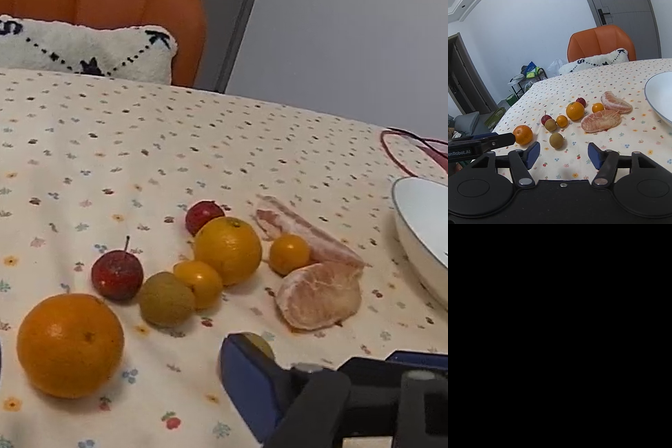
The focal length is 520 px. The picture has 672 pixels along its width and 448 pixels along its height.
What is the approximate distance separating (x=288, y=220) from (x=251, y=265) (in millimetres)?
73

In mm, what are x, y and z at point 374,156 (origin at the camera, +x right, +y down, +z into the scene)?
(189, -81, 610)

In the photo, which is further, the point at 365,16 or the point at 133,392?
the point at 365,16

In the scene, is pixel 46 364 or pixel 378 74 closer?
pixel 46 364

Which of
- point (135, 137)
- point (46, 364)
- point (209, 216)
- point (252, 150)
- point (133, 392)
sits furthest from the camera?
point (252, 150)

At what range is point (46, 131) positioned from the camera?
0.380m

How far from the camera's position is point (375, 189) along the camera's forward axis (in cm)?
51.7

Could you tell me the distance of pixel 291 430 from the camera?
0.080 metres

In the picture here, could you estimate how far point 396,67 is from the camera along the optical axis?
1.371 m

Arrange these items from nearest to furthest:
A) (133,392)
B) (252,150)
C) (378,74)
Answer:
(133,392) → (252,150) → (378,74)

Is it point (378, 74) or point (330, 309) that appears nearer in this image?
point (330, 309)

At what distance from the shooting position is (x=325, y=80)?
163.7cm

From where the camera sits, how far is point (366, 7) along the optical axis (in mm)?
1455

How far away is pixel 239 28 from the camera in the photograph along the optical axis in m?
2.057

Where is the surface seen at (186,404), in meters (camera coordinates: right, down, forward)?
(-0.015, 0.078, 0.214)

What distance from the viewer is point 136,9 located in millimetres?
918

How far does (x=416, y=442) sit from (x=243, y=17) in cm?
215.4

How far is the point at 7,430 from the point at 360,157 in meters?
0.506

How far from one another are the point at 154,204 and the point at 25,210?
0.091 meters

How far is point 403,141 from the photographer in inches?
28.68

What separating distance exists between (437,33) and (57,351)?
1.352 metres

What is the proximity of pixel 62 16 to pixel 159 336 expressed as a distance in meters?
0.803

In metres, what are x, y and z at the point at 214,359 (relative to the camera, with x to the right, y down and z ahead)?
(-0.003, 0.066, 0.246)
